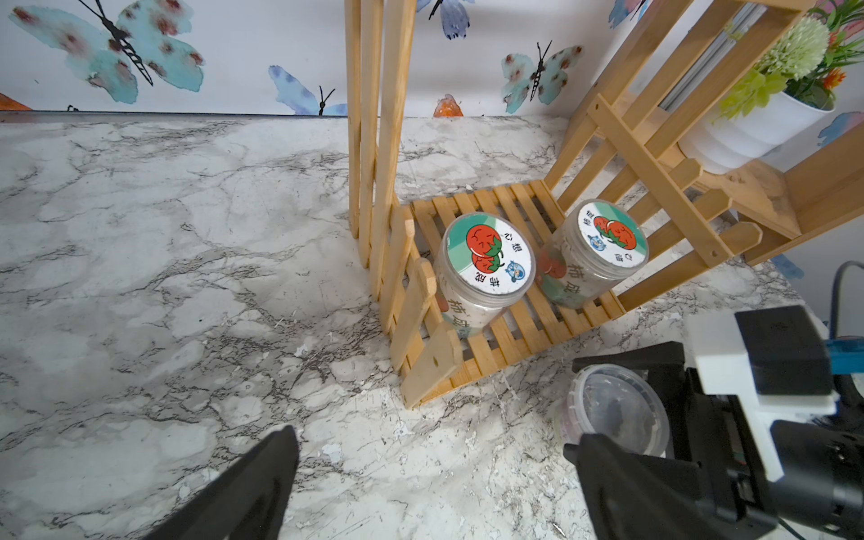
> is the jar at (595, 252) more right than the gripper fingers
yes
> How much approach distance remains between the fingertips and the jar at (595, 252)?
7.8 in
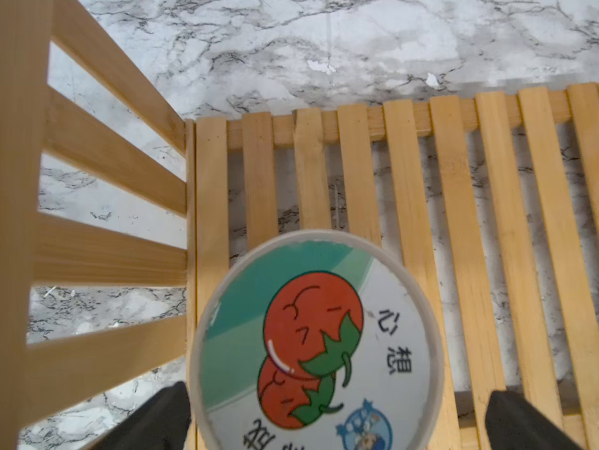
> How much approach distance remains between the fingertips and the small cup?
0.5 in
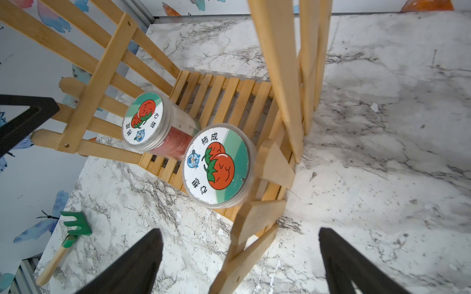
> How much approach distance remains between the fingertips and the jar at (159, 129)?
5.2 in
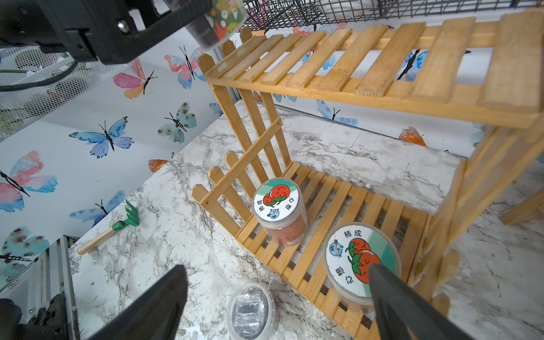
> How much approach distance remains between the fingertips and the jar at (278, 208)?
6.9 in
